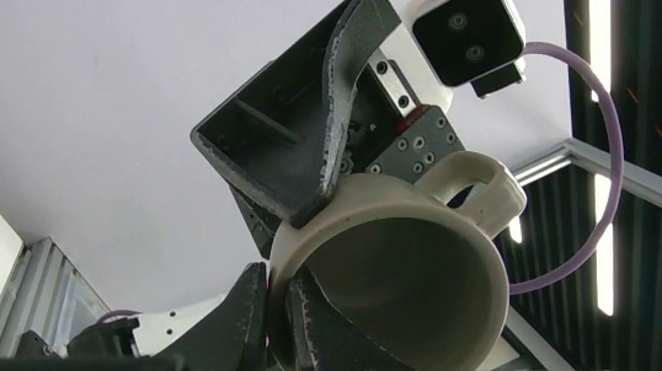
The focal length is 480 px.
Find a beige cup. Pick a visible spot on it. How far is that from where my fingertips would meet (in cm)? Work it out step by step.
Where the fingertips would meet: pixel (277, 274), depth: about 14.9 cm
Beige cup: pixel (409, 265), depth: about 17.0 cm
Ahead = object depth - fingertip depth = 17.0 - 14.9 = 2.1 cm
Right of the fingertips: about 4.7 cm
Down from the fingertips: about 0.0 cm
Distance = sqrt(ahead^2 + right^2 + down^2) = sqrt(2.1^2 + 4.7^2 + 0.0^2) = 5.1 cm
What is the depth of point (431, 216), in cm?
12.2
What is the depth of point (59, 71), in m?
0.659
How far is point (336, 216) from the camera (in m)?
0.123
